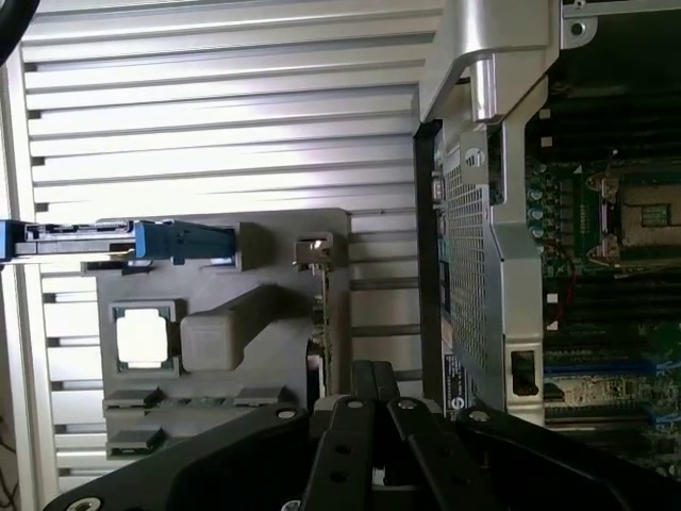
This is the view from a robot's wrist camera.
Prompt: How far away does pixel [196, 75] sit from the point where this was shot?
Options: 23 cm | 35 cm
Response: 35 cm

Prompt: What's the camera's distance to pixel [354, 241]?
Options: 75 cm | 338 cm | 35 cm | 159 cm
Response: 35 cm

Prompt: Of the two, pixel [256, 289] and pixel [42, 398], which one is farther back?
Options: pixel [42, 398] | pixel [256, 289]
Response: pixel [42, 398]

